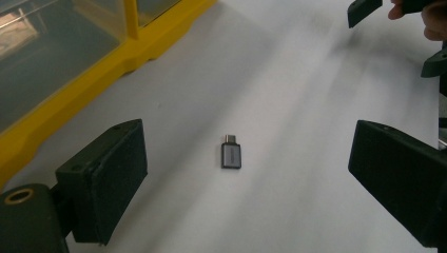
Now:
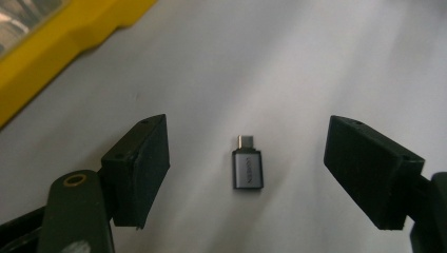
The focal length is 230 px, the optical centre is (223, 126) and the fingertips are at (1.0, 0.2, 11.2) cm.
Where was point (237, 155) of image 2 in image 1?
[225, 146]
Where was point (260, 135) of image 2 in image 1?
[241, 135]
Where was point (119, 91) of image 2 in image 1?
[146, 101]
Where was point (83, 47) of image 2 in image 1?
[126, 71]
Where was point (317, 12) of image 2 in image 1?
[283, 59]
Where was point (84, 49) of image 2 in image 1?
[126, 72]
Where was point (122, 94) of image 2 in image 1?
[148, 103]
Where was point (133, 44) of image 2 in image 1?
[157, 71]
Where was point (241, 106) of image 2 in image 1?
[229, 116]
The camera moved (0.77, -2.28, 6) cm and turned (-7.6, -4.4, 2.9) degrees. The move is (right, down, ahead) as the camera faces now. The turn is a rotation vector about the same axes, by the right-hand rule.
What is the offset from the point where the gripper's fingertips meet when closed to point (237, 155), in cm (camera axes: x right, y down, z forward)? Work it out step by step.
Same point in image 1: (225, 146)
Lens distortion: small
Without the rotation = (225, 146) rotated by (7.6, 4.4, -2.9) degrees = (243, 115)
Shift in y = 115 - 155 = -40 px
Pixels from centre = 115 - 126 = -11 px
Depth = (focal length × move down - pixels from centre × move ahead) / shift = (230 × (-2.28) - (-11) × 6) / (-40) = (-524.4 - (-66)) / (-40) = -458.4 / (-40) = 11.5 cm
Right of the camera = (x - centre x) × depth / focal length = (237 - 223) × 11.5 / 230 = 0.7 cm
Down from the camera = (y - centre y) × depth / focal length = (155 - 126) × 11.5 / 230 = 1.4 cm
Offset = (right, down, depth) - fingertips = (0.7, 1.4, 11.5) - (1.0, 0.2, 11.2) = (-0.3, 1.2, 0.3) cm
Between the fingers? maybe
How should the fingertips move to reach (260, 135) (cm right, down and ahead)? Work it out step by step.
Same point in image 1: (241, 135)
Lens distortion: small
Without the rotation = (241, 135) rotated by (7.6, 4.4, -2.9) degrees = (259, 103)
Shift in y = 103 - 135 = -32 px
Pixels from centre = 103 - 126 = -23 px
Depth = (focal length × move down - pixels from centre × move ahead) / shift = (230 × (-2.28) - (-23) × 6) / (-32) = (-524.4 - (-138)) / (-32) = -386.4 / (-32) = 12.1 cm
Right of the camera = (x - centre x) × depth / focal length = (260 - 223) × 12.1 / 230 = 1.9 cm
Down from the camera = (y - centre y) × depth / focal length = (135 - 126) × 12.1 / 230 = 0.5 cm
Offset = (right, down, depth) - fingertips = (1.9, 0.5, 12.1) - (1.0, 0.2, 11.2) = (0.9, 0.3, 0.9) cm
Between the fingers? maybe
